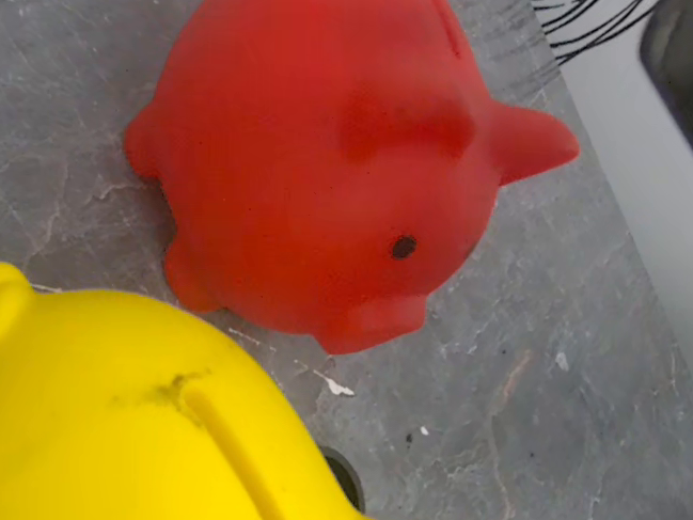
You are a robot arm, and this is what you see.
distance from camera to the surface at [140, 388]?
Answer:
108 millimetres
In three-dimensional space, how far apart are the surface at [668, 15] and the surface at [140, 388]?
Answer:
110 millimetres
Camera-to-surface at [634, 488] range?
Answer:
474 millimetres
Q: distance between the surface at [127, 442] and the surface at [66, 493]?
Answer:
12 millimetres
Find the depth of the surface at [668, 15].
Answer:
151 millimetres
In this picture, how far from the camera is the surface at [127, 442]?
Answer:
101 millimetres
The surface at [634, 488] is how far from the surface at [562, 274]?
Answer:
131 millimetres
